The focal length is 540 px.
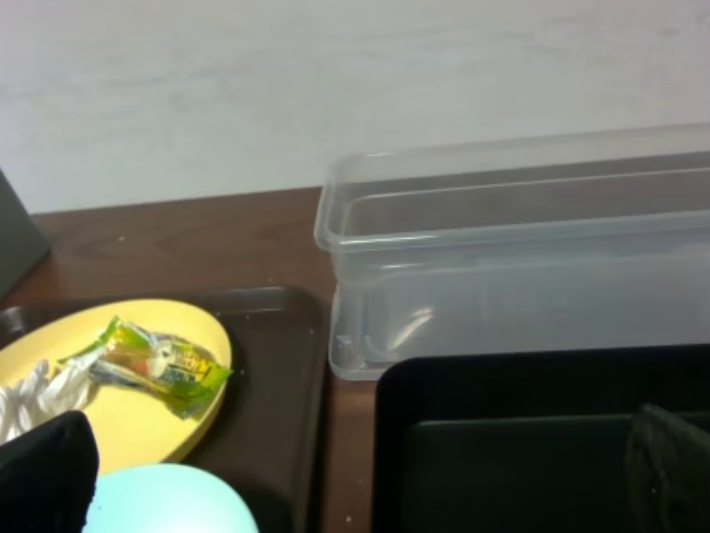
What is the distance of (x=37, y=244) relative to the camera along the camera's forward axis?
21.34 inches

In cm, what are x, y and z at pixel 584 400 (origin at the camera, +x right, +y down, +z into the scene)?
(12.6, 7.4, 29.6)

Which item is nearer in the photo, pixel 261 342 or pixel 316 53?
pixel 261 342

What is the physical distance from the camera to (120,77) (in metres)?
0.561

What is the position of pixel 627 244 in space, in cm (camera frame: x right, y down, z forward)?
(16.7, -1.3, 32.9)

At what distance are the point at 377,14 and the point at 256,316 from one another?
319 mm

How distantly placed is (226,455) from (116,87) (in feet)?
1.434

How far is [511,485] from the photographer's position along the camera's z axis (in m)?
0.266

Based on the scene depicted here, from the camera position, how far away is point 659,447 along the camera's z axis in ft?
0.278

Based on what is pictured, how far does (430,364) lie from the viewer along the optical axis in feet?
0.961

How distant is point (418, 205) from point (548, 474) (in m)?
0.212

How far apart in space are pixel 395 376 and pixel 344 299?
0.245ft

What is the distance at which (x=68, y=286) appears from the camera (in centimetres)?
49.0

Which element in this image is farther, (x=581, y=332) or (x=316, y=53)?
(x=316, y=53)

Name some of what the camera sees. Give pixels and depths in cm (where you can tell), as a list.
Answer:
- clear tub [586,246]
- wrapper [165,362]: 35.4 cm
- plate [133,435]: 31.8 cm

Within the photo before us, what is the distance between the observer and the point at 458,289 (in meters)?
0.365

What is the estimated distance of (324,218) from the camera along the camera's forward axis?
0.325 m

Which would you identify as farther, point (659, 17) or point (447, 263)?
point (659, 17)
